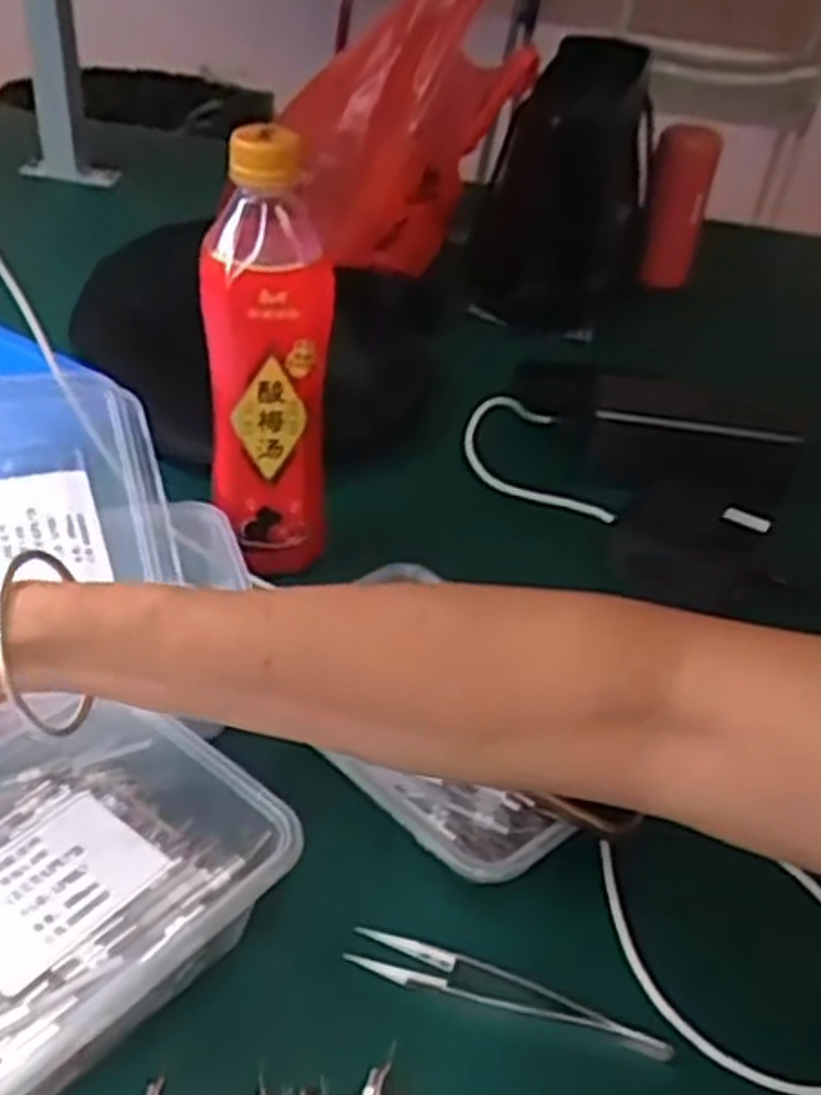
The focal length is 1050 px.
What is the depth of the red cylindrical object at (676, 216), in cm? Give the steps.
Edges: (694, 123), (653, 289)
Physical size across the line of sight ≈ 13.9 cm
Size in pixels = √((694 − 653)² + (289 − 123)²) = 171 px
Depth = focal length × physical size ÷ size in pixels = 1050 × 13.9 ÷ 171 = 85.4 cm
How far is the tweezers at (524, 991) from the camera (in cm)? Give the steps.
Edges: (344, 953), (673, 1050)
Physical size across the line of sight ≈ 13.2 cm
Size in pixels = √((673 − 344)² + (1050 − 953)²) = 343 px
Depth = focal length × physical size ÷ size in pixels = 1050 × 13.2 ÷ 343 = 40.4 cm
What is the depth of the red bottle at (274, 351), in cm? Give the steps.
Edges: (265, 122), (265, 577)
Physical size across the line of sight ≈ 22.4 cm
Size in pixels = 577 − 122 = 455 px
Depth = focal length × physical size ÷ size in pixels = 1050 × 22.4 ÷ 455 = 51.7 cm
